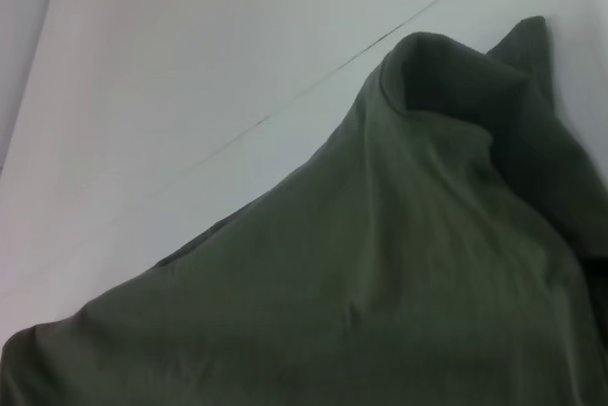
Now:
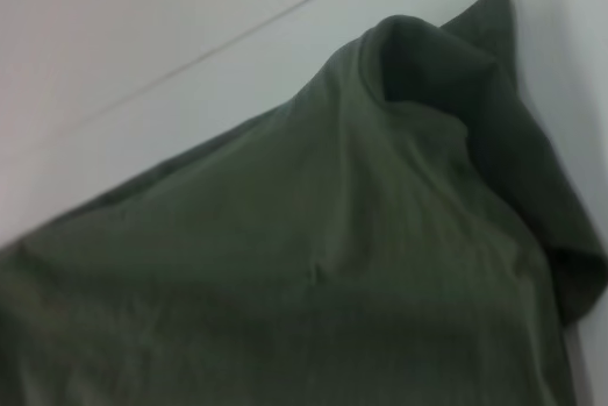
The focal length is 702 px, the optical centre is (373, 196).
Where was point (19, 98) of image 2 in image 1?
[105, 181]
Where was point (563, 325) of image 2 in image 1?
[605, 345]
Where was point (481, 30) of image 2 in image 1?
[517, 57]
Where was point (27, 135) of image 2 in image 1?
[108, 213]
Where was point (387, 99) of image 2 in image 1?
[408, 108]
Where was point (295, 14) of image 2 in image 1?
[345, 71]
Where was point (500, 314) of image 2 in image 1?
[537, 338]
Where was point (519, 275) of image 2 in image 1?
[552, 287]
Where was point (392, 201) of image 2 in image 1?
[421, 221]
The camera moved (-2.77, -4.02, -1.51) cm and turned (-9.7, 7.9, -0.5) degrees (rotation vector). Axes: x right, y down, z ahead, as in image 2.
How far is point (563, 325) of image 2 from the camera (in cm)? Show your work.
Match in image 1: (605, 345)
Lens distortion: small
Corrected for the turn = (605, 345) rotated by (9.7, -7.9, 0.5) degrees = (497, 222)
Disparity in y = 222 - 325 = -103 px
Pixels from centre = 222 - 196 = 26 px
Depth = (focal length * move down - pixels from centre * move ahead) / disparity = (702 * (-4.02) - 26 * (-1.51)) / (-103) = (-2822.04 - (-39.26)) / (-103) = -2782.78 / (-103) = 27.0 cm
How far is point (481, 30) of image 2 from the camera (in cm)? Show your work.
Match in image 1: (517, 57)
Lens distortion: small
Corrected for the turn = (517, 57) rotated by (9.7, -7.9, 0.5) degrees = (424, -67)
Disparity in y = -67 - 30 = -97 px
Pixels from centre = -67 - 196 = -263 px
Depth = (focal length * move down - pixels from centre * move ahead) / disparity = (702 * (-4.02) - (-263) * (-1.51)) / (-97) = (-2822.04 - 397.13) / (-97) = -3219.17 / (-97) = 33.2 cm
